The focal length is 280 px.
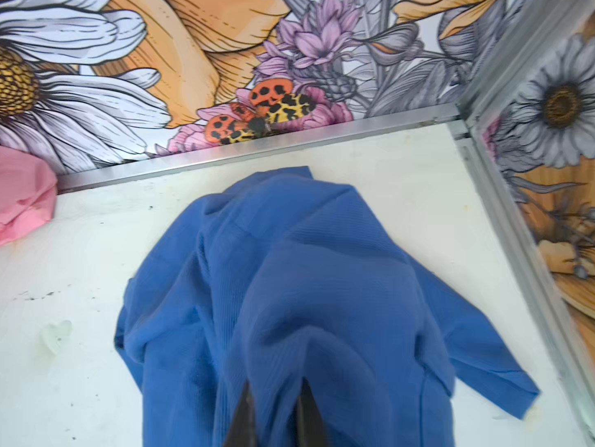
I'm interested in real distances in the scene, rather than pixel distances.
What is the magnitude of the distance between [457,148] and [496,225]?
0.105 metres

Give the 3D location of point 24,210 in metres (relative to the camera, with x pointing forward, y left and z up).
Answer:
(0.311, 0.335, 0.015)

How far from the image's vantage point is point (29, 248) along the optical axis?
0.318 metres

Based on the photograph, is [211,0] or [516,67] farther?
[516,67]

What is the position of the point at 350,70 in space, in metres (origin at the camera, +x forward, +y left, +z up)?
(0.342, -0.062, 0.170)

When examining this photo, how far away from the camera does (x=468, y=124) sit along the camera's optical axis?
1.389 feet

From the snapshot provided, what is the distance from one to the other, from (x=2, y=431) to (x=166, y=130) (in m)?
0.355

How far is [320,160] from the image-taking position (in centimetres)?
37.2

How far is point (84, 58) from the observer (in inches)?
9.98

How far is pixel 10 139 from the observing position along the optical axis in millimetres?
306

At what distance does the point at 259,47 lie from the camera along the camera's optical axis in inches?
11.35

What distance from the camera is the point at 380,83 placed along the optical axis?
0.372m

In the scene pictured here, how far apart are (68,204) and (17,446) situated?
253 millimetres

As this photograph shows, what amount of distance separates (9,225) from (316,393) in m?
0.421

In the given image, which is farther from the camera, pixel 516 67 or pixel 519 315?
pixel 516 67

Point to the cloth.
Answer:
(295, 294)

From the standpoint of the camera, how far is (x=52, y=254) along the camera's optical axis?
31.6 cm

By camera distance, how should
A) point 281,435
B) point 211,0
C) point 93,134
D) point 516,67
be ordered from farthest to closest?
point 516,67
point 93,134
point 211,0
point 281,435
